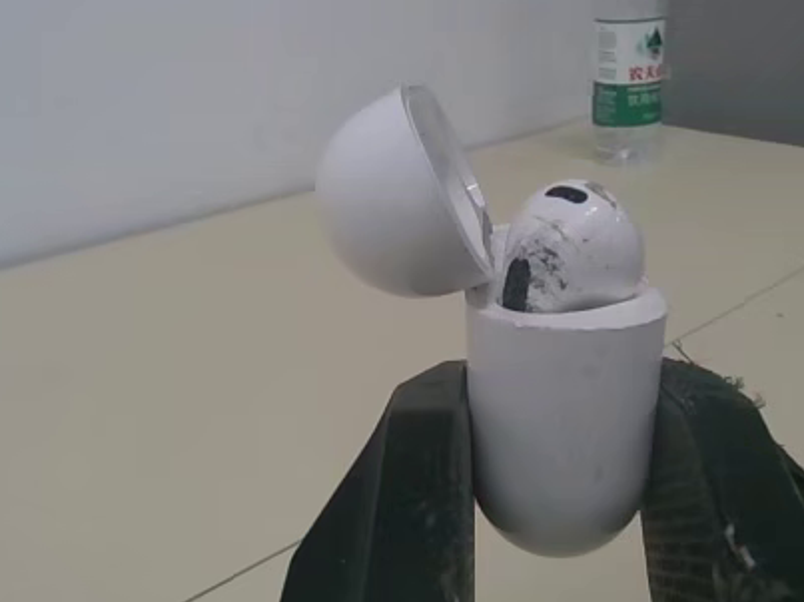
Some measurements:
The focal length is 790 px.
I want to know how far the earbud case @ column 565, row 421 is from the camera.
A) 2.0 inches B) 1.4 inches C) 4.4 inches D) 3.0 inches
D)
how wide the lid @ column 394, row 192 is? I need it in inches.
0.6 inches
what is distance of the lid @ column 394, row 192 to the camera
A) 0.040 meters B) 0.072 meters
B)
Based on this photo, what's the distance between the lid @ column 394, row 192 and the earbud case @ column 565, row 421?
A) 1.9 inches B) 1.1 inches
B)
